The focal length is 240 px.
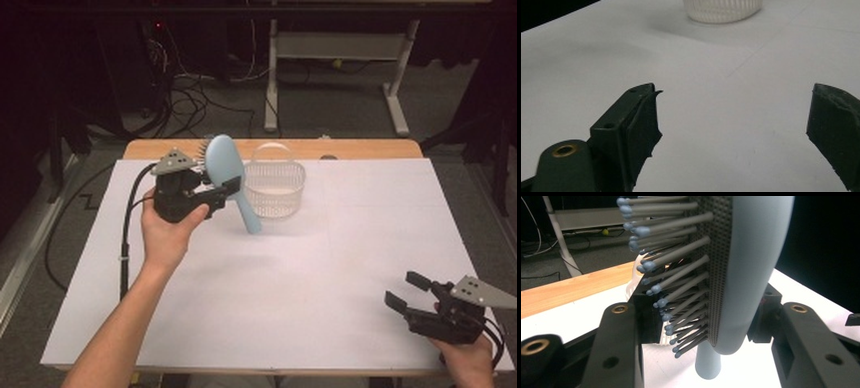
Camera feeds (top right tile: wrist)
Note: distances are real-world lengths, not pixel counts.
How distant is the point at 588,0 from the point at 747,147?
0.699 m

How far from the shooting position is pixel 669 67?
0.940 ft

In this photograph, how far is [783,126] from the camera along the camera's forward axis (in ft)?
0.583

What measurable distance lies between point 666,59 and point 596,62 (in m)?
0.108

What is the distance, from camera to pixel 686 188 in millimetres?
160

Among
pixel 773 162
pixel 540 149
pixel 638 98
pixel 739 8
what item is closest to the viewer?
pixel 638 98

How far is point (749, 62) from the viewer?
0.257m

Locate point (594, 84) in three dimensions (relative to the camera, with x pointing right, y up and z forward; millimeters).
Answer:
(-113, 14, 298)

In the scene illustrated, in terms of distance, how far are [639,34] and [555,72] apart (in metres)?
0.127

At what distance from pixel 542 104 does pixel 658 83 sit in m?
0.135

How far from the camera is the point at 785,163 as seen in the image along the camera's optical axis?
0.155 meters

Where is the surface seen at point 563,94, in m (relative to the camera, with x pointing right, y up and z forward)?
(-0.146, 0.002, 0.295)

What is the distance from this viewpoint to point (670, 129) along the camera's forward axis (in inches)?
8.11

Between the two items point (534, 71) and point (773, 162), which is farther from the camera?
point (534, 71)

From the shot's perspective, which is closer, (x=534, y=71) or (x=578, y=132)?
(x=578, y=132)

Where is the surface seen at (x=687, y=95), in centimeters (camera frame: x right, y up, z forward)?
(-0.2, 0.1, 23.7)

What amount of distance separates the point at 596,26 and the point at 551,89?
7.79 inches

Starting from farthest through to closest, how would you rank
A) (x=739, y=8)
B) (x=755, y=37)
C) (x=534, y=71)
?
(x=534, y=71), (x=739, y=8), (x=755, y=37)

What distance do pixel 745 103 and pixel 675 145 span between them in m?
0.070

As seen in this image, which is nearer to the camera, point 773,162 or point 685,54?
point 773,162

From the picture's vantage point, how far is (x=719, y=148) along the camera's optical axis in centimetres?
17.9

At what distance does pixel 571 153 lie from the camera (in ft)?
0.224

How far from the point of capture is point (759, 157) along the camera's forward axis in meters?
0.164
